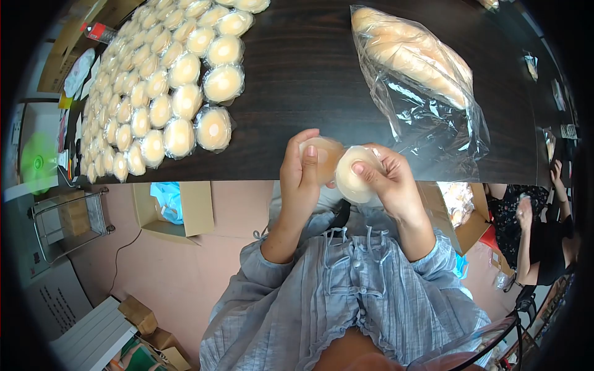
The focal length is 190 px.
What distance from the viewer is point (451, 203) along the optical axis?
2.346 ft

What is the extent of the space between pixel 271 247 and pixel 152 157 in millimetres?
298

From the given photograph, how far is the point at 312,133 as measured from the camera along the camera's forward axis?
0.244m

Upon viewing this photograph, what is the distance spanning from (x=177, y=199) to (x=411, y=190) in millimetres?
1306

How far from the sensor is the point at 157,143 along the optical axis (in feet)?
0.995

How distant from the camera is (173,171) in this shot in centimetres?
32.5

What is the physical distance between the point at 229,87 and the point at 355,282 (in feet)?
1.186

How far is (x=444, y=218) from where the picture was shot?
0.642 metres

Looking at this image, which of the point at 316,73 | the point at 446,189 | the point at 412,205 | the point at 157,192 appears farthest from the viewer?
the point at 157,192

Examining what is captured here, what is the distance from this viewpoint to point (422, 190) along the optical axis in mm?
719

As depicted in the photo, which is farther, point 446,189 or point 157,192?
point 157,192

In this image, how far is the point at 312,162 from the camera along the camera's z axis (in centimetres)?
24.2

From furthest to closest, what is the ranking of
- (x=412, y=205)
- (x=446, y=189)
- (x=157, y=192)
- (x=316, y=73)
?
(x=157, y=192)
(x=446, y=189)
(x=316, y=73)
(x=412, y=205)

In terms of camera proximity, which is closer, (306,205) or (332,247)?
(306,205)

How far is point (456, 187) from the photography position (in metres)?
0.683

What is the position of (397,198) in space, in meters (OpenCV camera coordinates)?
(0.117, 0.010, 0.198)

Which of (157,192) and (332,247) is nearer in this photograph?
(332,247)

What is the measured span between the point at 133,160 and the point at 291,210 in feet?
1.268

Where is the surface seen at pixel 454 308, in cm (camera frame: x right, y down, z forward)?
(21.2, 15.9, 14.7)

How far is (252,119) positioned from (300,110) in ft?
0.268

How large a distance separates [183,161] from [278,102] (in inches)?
8.24

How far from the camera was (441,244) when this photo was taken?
238 millimetres

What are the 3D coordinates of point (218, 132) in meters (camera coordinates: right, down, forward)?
(-0.128, -0.094, 0.286)
